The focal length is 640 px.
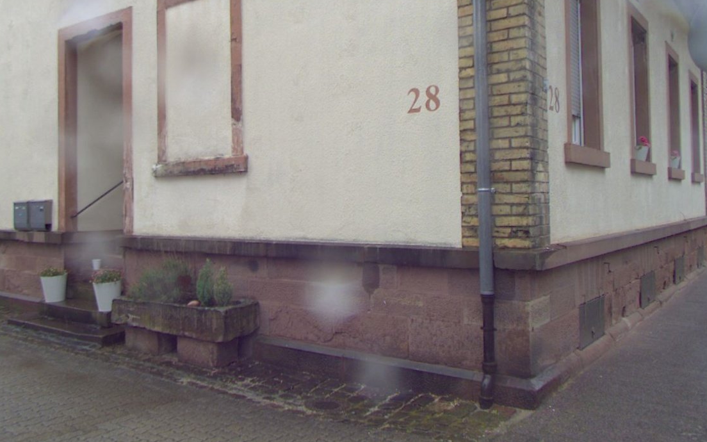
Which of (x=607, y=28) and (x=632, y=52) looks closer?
(x=607, y=28)

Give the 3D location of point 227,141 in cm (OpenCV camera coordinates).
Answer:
(-134, -80, 660)

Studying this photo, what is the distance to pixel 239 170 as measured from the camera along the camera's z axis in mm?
6522

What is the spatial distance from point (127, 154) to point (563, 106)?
15.9ft

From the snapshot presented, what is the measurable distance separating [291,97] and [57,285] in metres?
4.23

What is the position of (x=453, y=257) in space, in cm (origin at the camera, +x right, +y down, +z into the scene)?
(76, 27, 518)

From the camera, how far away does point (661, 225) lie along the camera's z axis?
29.8 feet

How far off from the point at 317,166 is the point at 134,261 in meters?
2.85

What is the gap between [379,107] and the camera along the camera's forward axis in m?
5.63

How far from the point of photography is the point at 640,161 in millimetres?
8232

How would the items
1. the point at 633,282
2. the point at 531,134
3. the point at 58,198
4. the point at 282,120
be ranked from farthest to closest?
the point at 58,198 > the point at 633,282 > the point at 282,120 > the point at 531,134

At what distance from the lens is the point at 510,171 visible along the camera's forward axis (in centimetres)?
500

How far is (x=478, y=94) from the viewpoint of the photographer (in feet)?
16.7

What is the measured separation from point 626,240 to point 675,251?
11.8 feet

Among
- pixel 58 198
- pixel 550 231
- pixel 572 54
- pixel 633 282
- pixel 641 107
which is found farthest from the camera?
pixel 641 107

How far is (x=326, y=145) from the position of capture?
234 inches

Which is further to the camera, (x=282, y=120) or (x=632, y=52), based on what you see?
(x=632, y=52)

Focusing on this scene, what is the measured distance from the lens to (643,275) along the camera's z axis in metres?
8.26

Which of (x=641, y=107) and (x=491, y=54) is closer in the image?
(x=491, y=54)

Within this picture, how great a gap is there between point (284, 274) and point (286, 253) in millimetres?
227

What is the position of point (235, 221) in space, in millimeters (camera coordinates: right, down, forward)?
(-1236, 15, 6545)

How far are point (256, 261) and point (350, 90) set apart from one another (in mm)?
1905

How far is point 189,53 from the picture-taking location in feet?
22.6
